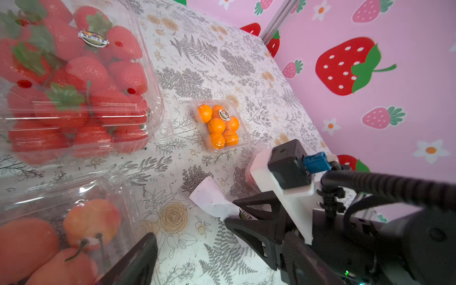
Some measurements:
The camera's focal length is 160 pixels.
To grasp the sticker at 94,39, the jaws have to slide left.
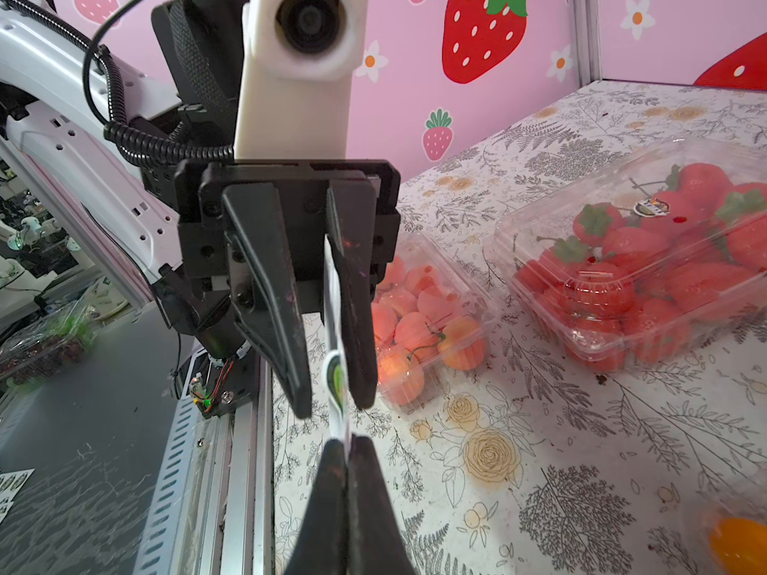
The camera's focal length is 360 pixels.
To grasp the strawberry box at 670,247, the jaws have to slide right.
